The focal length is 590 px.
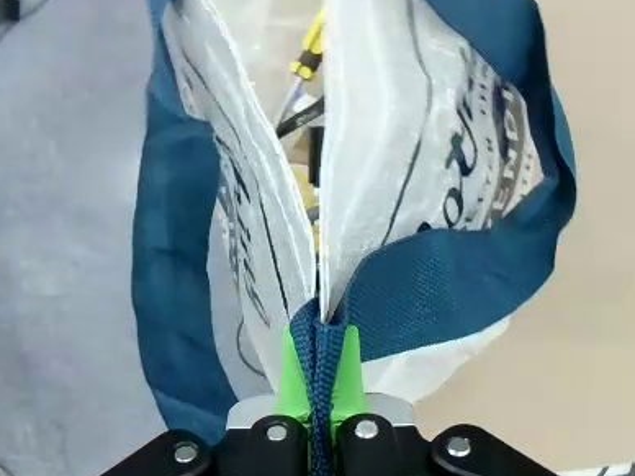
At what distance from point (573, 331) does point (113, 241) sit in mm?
1294

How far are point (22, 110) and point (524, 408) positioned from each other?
1522mm

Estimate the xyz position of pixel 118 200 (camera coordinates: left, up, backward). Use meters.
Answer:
(0.518, 0.097, -1.485)

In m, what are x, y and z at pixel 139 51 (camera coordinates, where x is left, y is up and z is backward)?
(0.449, 0.468, -1.399)

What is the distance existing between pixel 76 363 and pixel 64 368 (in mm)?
52

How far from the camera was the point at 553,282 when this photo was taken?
0.46m

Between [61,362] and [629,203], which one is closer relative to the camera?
[629,203]

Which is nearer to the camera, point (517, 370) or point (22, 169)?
point (517, 370)

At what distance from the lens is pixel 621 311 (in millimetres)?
455

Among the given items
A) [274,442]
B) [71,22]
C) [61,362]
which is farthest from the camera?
[61,362]

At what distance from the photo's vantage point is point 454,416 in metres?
0.50

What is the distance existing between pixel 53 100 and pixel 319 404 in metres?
1.59

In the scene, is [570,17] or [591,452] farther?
[591,452]

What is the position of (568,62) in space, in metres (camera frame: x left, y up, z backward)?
(-0.198, 0.138, -0.425)

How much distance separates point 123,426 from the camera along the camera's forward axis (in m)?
1.63

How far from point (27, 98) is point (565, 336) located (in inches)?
59.98

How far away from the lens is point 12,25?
1.46m

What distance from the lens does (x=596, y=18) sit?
413 mm

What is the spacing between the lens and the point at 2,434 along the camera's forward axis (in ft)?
5.77

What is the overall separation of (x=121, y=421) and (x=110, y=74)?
3.220 feet

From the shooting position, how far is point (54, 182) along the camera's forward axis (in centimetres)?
152.2

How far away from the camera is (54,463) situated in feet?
5.67

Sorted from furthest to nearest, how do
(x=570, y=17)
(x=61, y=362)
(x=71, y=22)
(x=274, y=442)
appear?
1. (x=61, y=362)
2. (x=71, y=22)
3. (x=570, y=17)
4. (x=274, y=442)
